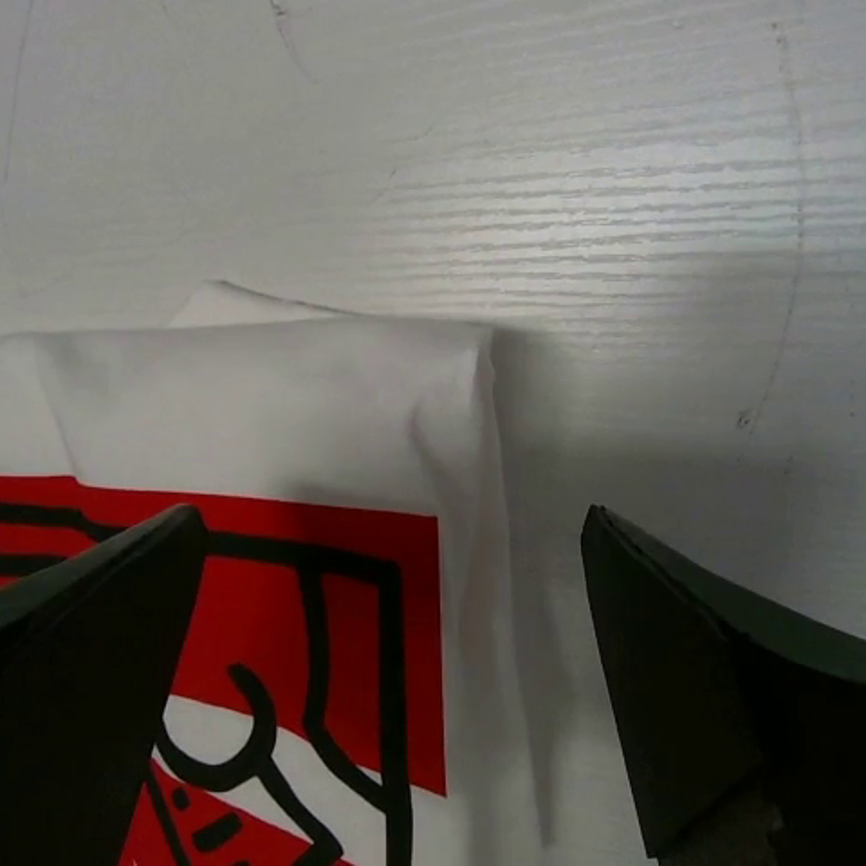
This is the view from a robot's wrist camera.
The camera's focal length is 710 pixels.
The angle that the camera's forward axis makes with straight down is 24 deg.
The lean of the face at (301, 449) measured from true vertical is 79 deg.
